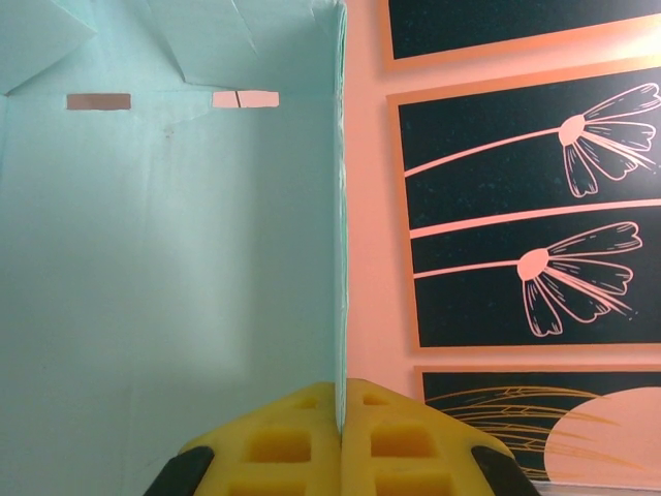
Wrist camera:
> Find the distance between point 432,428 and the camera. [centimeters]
7 centimeters
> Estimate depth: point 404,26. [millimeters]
384 millimeters
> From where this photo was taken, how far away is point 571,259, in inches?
18 inches
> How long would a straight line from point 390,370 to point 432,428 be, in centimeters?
52 centimeters
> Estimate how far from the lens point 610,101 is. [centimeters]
38 centimeters
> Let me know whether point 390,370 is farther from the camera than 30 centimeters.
Yes
